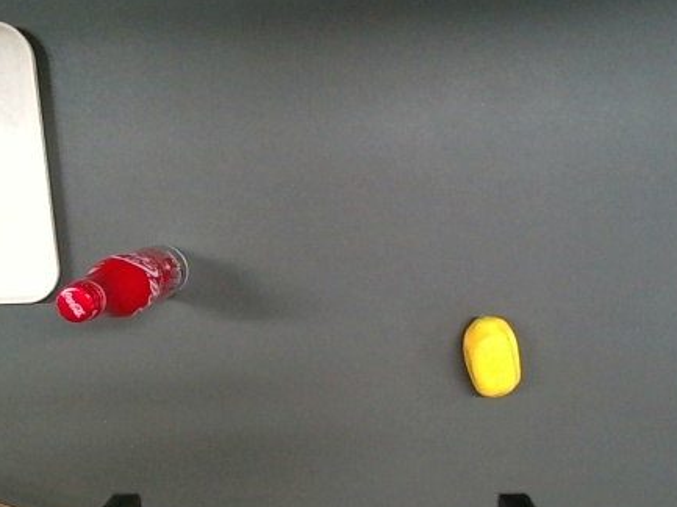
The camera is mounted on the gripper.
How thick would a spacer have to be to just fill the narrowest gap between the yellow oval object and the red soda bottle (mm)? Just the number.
272
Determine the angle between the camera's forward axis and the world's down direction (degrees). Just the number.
6
